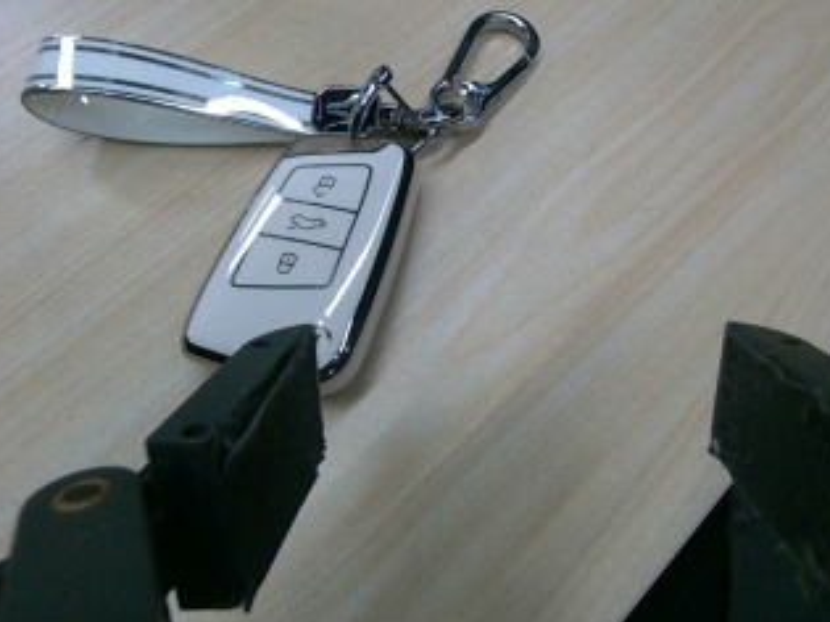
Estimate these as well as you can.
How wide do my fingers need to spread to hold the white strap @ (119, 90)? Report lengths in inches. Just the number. 0.8
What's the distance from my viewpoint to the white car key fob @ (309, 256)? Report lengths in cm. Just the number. 12.7
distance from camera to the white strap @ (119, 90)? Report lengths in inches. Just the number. 5.4
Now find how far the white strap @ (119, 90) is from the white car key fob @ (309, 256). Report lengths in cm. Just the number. 6.6
